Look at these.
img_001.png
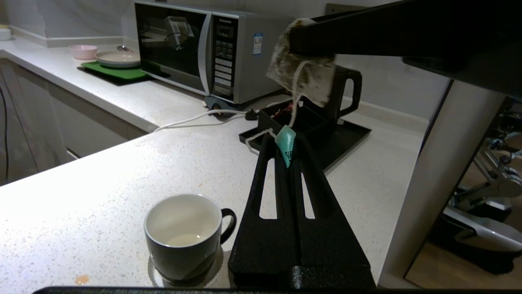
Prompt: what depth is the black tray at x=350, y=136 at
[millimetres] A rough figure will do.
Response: ~791 mm

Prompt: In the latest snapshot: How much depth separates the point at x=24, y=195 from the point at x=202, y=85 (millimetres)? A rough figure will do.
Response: ~445 mm

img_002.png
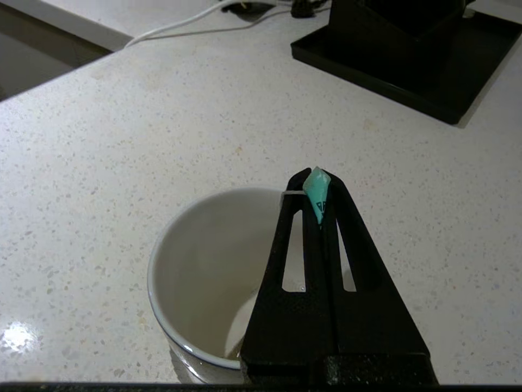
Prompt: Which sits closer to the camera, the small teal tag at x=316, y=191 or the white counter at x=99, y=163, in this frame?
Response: the small teal tag

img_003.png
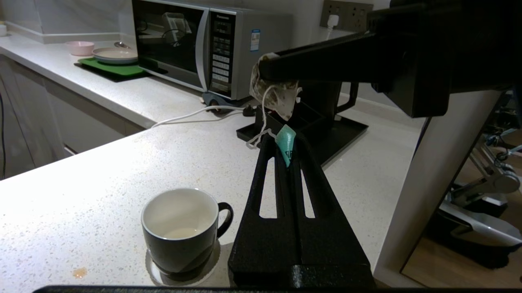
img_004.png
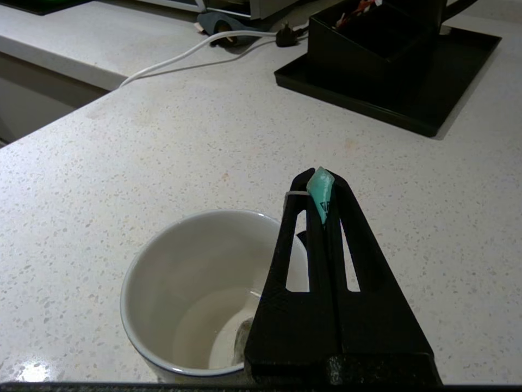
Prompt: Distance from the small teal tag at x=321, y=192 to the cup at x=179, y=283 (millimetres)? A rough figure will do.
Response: ~126 mm

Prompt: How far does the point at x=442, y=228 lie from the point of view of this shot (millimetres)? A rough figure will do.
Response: ~317 mm

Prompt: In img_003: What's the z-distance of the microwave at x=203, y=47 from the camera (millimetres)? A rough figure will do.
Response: ~811 mm

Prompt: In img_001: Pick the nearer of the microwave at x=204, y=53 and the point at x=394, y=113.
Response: the microwave at x=204, y=53

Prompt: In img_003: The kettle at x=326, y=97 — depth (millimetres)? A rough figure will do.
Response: ~761 mm

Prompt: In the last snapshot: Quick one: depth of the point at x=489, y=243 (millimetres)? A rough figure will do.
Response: ~302 mm

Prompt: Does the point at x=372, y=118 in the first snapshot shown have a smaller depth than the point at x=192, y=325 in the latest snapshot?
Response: no

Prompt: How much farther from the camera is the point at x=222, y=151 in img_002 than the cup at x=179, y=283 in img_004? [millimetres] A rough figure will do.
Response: 154 mm

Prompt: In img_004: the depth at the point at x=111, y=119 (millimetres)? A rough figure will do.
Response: ~468 mm

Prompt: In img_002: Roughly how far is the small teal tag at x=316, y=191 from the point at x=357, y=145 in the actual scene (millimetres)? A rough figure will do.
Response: ~284 mm

